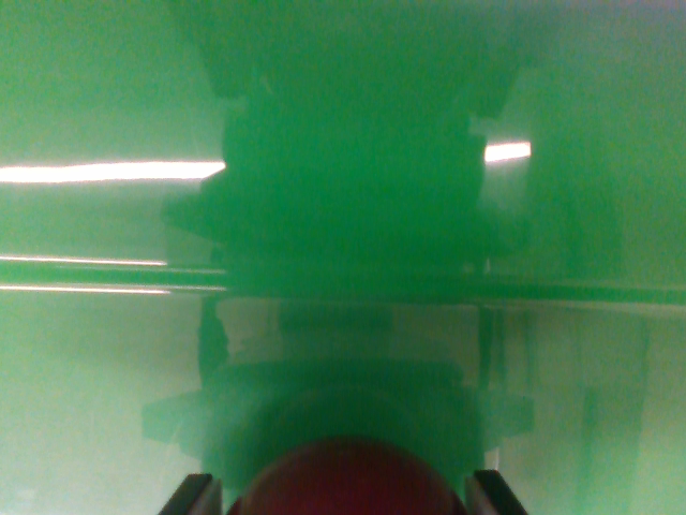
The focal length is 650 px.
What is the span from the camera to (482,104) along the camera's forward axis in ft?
0.515

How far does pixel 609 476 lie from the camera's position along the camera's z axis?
6.21 inches

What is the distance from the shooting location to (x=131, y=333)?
155mm

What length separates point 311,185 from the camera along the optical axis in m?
0.156

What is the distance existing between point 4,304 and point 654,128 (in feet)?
0.523

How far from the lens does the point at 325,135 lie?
15.6 cm

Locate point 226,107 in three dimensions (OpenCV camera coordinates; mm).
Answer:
(-29, -37, 156)

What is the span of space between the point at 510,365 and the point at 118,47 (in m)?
0.119

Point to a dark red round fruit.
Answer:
(345,472)

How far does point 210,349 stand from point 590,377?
0.091 meters

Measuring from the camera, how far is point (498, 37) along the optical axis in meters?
0.157

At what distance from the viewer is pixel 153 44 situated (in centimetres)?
15.5

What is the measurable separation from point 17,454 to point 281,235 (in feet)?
0.263

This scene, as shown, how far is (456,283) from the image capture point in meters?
0.157

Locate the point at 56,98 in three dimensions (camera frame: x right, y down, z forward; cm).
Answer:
(-6.8, -3.9, 15.5)
